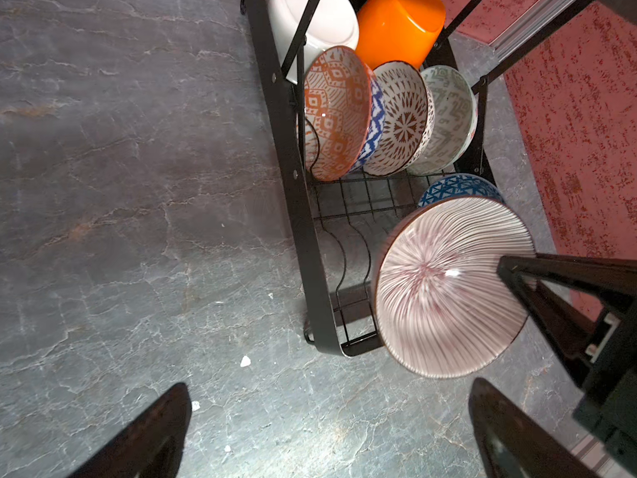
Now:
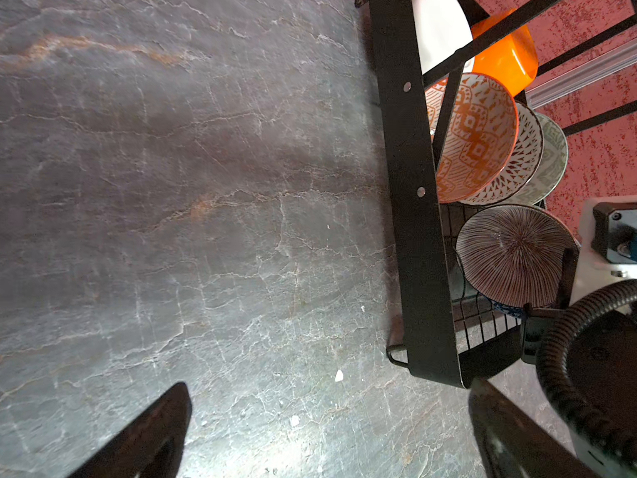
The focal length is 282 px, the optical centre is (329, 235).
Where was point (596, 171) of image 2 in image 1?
[579, 107]
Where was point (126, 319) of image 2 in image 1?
[11, 333]
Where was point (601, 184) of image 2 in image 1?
[586, 119]
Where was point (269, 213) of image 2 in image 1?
[153, 223]
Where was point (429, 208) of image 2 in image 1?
[300, 188]
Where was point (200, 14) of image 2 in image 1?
[67, 65]
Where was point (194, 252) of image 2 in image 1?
[75, 269]
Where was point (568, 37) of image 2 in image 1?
out of view
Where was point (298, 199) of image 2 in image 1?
[185, 206]
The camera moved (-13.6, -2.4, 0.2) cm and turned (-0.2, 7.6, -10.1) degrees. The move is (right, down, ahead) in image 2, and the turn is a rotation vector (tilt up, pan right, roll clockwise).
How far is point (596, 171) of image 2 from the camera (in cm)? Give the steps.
Match in image 1: (579, 107)
Lens distortion: small, but non-square pixels can throw off triangulation
Depth ≈ 61.5 cm
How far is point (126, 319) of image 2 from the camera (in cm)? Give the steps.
Match in image 1: (11, 333)
Lens distortion: small
Corrected for the turn = (11, 333) rotated by (0.2, -7.6, 10.1) degrees = (-105, 279)
Shift in x = -105 - 126 = -231 px
Pixels from centre = -105 - 329 = -434 px
Depth = (focal length * move right - pixels from centre * move ahead) / shift = (282 * (-13.6) - (-434) * 0.2) / (-231) = (-3835.2 - (-86.8)) / (-231) = -3748.4 / (-231) = 16.2 cm
